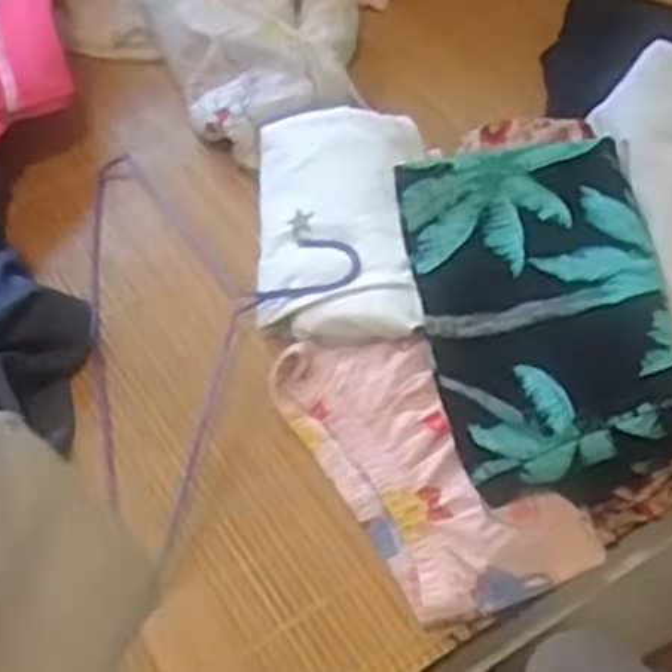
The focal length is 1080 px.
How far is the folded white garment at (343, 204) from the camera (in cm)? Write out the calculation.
Edge pixels: (343, 106), (344, 344)
Real span: about 18.5 cm
Apparent span = sqrt((344 - 343)^2 + (344 - 106)^2) = 238 px
Depth = focal length * real span / apparent span = 1080 * 18.5 / 238 = 83.9 cm
